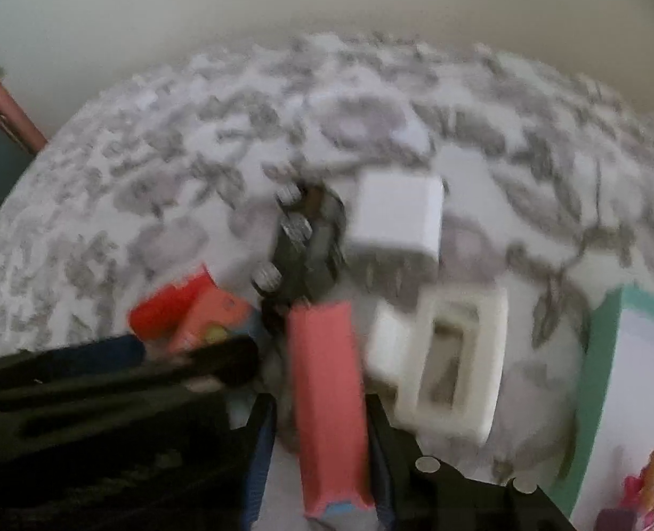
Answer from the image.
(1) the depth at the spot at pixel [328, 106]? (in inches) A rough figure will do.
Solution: 9 in.
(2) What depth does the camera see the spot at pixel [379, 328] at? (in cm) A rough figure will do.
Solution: 10 cm.
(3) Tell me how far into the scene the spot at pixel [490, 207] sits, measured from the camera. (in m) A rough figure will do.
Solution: 0.16 m.
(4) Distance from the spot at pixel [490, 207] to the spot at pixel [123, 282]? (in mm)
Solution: 226 mm.
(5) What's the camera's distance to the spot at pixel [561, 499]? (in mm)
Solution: 70 mm.
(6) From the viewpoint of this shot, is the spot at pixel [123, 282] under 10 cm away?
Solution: No.
